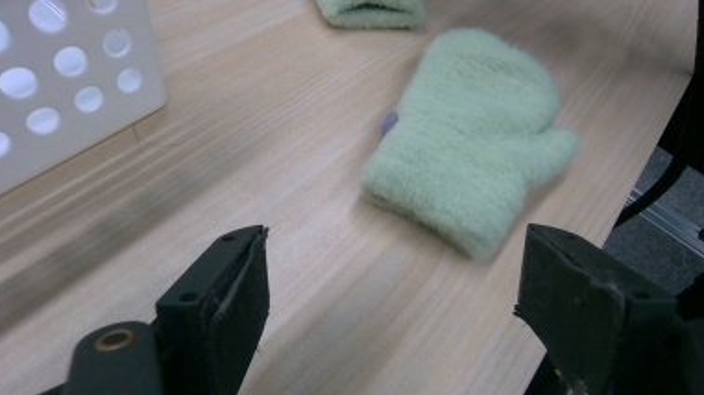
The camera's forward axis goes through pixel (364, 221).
<question>Give the plain light-green mitten's coordinates in the camera frame, in inches, with axes x right, y up, z backward.</question>
<answer>1.7, 1.3, -6.3</answer>
